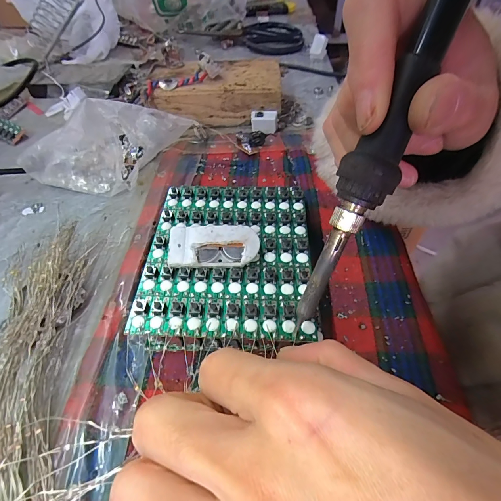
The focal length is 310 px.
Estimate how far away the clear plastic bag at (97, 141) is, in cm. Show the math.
Opposite edges: (18, 163), (197, 124)
True span ≈ 15.6 cm
Span in pixels = √((197 - 18)² + (163 - 124)²) = 183 px
Distance = focal length × true span / span in pixels = 310 × 15.6 / 183 = 26.4 cm
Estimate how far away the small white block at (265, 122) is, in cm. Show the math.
Opposite edges: (250, 122), (277, 122)
True span ≈ 2.7 cm
Span in pixels = 277 - 250 = 27 px
Distance = focal length × true span / span in pixels = 310 × 2.7 / 27 = 31.0 cm
